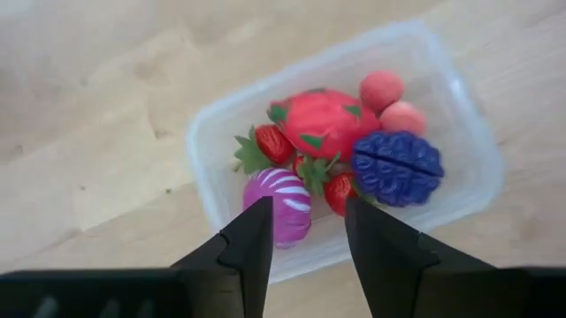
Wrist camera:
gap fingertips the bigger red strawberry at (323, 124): 8.6 centimeters
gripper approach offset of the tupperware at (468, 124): 6.7 centimeters
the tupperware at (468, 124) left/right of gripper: right
